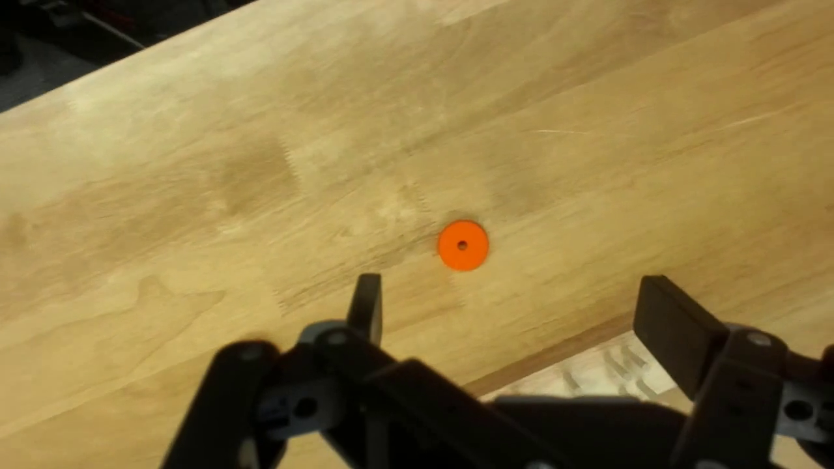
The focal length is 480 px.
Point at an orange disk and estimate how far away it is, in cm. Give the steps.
Position in the image: (461, 241)
Opposite edges: (437, 245), (488, 245)
Size in pixels = 488 - 437 = 51 px
Physical size ≈ 3.8 cm
Distance = focal length · physical size / size in pixels = 480 · 3.8 / 51 = 35.8 cm
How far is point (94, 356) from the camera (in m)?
0.368
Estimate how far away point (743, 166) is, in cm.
35.9
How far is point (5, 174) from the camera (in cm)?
35.9
